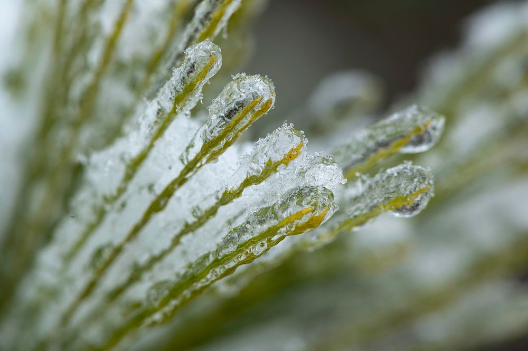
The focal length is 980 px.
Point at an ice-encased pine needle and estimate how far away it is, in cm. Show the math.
Pixel: (390, 139)
Endpoints: (337, 161), (443, 117)
Size in pixels = sqrt((443 - 337)**2 + (161 - 117)**2) = 115 px
Real size ~ 1.4 cm
Depth = focal length * real size / size in pixels = 980 * 1.4 / 115 = 11.9 cm
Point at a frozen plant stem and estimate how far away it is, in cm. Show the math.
Pixel: (211, 142)
Endpoints: (61, 322), (264, 79)
Size in pixels = sqrt((264 - 61)**2 + (322 - 79)**2) = 317 px
Real size ~ 3.3 cm
Depth = focal length * real size / size in pixels = 980 * 3.3 / 317 = 10.2 cm
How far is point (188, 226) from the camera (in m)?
0.12
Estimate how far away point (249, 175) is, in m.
0.10
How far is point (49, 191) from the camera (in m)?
0.15
